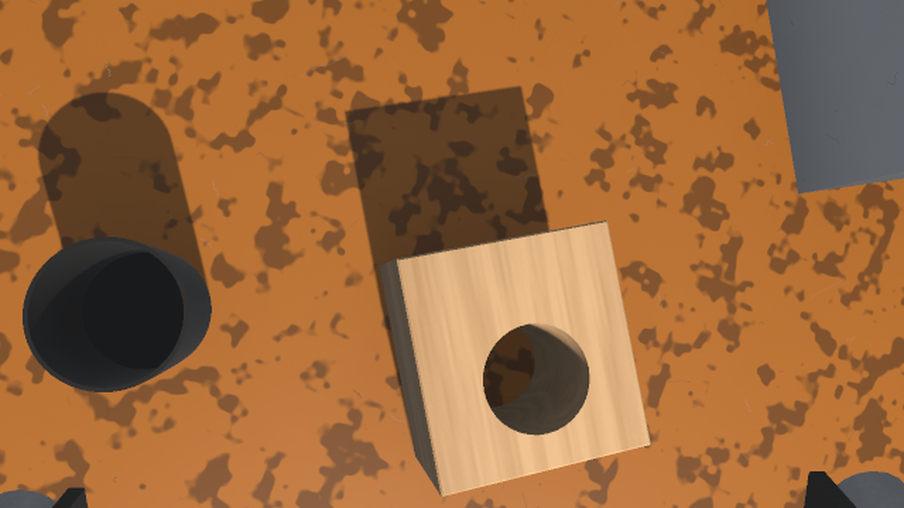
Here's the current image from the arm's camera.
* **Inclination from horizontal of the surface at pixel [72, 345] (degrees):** 89
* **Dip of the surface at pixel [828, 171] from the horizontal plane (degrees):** 90
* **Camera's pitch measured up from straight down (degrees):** 11
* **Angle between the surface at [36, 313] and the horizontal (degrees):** 90
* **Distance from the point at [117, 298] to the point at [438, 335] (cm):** 10.1
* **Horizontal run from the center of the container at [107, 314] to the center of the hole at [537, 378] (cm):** 11.0
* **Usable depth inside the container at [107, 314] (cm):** 4.3
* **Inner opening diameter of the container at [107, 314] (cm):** 3.6
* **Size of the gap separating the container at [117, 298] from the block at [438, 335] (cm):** 5.3
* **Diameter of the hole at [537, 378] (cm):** 3.0
